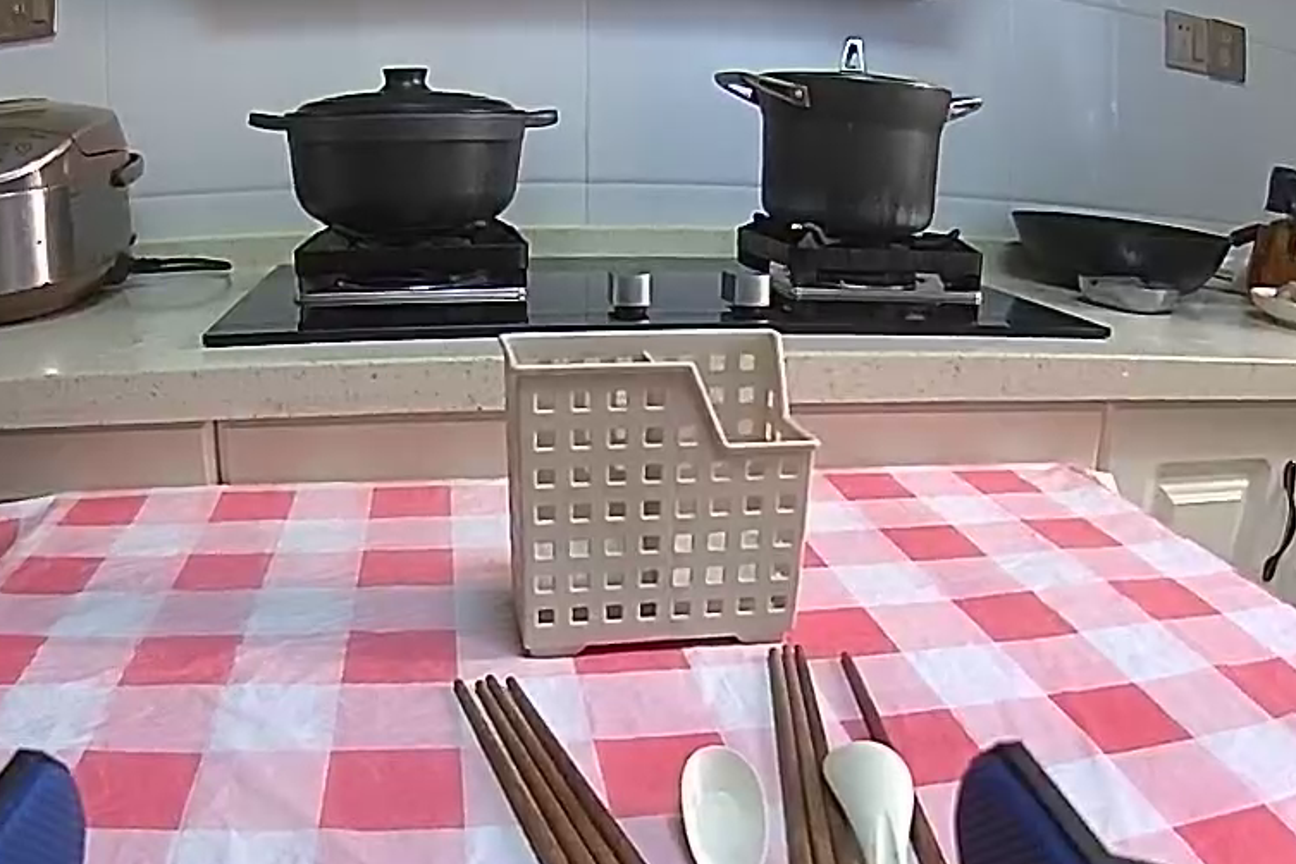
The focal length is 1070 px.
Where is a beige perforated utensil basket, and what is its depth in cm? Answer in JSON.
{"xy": [654, 453], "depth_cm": 49.2}
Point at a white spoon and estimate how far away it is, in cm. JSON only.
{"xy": [720, 802], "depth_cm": 38.4}
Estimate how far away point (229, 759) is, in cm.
43.2
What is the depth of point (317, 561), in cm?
63.8
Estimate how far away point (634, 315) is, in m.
0.87
